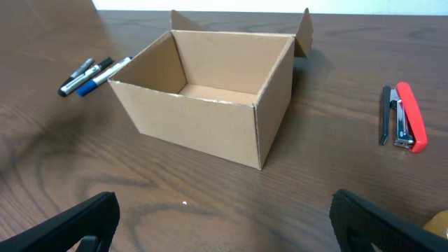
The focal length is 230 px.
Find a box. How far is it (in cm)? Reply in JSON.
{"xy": [201, 87], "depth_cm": 39.6}
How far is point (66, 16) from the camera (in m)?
0.83
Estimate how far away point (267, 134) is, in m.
0.25
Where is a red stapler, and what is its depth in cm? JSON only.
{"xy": [399, 99], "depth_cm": 28.2}
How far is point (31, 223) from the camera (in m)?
0.26
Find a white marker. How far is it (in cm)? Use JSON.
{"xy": [87, 87], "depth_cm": 44.4}
